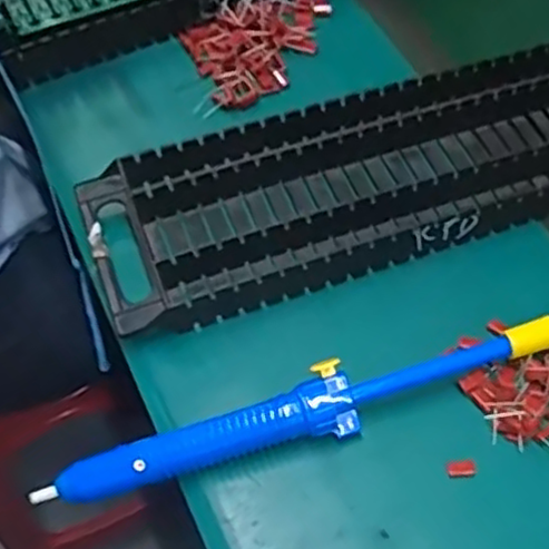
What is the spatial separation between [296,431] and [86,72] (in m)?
0.387

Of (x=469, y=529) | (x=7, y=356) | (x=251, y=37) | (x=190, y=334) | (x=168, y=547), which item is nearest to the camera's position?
(x=469, y=529)

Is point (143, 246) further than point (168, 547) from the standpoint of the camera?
No

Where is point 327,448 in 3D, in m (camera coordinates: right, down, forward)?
(0.032, 0.104, 0.433)

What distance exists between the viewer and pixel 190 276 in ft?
1.695

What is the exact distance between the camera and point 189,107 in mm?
619

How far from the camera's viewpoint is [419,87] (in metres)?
0.580

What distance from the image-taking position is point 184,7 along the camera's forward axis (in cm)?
67.1

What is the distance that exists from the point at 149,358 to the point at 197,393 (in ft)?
0.132

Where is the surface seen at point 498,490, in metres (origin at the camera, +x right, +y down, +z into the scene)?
(0.130, 0.125, 0.407)

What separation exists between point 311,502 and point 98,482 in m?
0.120

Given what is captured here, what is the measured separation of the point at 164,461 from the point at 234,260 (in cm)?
15.7

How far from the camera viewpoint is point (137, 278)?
1.869 ft

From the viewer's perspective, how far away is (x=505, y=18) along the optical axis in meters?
0.761

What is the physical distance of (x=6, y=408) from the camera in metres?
0.815

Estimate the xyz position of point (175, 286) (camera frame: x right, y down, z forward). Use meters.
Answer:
(-0.066, 0.011, 0.514)

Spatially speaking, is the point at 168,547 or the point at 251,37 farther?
the point at 168,547

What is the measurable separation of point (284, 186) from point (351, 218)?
0.213ft

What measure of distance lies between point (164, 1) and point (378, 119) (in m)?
0.221

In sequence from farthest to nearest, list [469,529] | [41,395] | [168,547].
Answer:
[168,547], [41,395], [469,529]

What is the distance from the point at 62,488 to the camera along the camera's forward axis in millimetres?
412

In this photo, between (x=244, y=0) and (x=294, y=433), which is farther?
(x=244, y=0)

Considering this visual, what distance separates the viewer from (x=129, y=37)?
668 mm
